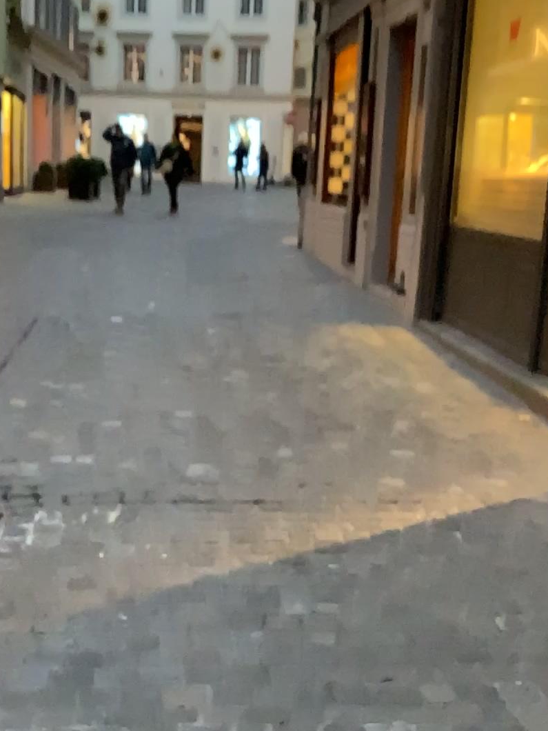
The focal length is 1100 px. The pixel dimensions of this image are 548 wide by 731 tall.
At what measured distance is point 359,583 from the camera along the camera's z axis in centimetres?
313

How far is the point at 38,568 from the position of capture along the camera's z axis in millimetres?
3145

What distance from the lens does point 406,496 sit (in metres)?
3.86

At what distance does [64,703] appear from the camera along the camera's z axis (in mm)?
2412

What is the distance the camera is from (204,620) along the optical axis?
2.87 meters

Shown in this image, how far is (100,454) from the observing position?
4.21 m

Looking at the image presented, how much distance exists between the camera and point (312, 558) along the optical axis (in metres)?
3.31

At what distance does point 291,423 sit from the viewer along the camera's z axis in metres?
4.69

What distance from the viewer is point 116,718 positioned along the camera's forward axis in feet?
7.75
